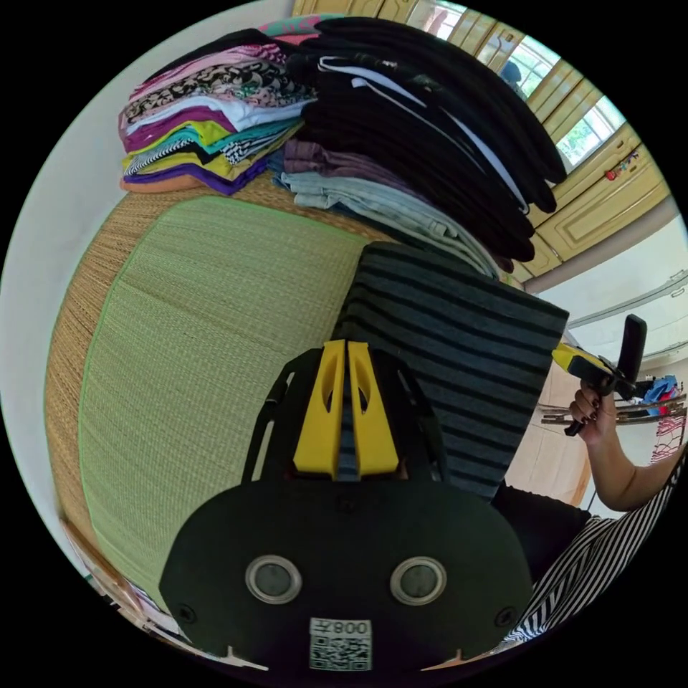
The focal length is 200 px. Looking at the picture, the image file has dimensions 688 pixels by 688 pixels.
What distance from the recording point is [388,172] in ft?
0.652

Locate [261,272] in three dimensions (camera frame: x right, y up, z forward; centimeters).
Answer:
(-11.6, 10.9, 25.1)

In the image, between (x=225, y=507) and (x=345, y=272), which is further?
(x=345, y=272)

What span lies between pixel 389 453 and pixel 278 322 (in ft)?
0.724

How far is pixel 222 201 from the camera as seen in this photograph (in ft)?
0.827

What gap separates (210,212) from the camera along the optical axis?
0.246 metres

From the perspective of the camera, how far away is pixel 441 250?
0.282 meters

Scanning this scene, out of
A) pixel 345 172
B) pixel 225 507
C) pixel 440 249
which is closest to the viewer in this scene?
pixel 225 507

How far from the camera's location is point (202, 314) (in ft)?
0.749

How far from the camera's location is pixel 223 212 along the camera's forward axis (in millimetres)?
250

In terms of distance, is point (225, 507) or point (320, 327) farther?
point (320, 327)

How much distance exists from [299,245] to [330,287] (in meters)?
0.081

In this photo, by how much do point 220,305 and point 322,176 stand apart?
0.222 m

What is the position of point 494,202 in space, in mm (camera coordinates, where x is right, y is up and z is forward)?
(209, 210, 189)

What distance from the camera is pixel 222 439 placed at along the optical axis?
0.705 ft

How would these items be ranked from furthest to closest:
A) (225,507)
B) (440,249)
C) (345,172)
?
(440,249) → (345,172) → (225,507)

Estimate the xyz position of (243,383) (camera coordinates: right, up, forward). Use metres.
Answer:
(-0.129, -0.040, 0.230)

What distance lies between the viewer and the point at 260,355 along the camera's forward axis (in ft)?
0.783

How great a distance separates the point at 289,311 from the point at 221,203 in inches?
9.82

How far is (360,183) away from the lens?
0.214 metres

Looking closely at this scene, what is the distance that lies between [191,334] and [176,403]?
97 mm

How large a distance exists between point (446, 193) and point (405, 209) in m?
0.063

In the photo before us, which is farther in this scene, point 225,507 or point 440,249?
point 440,249
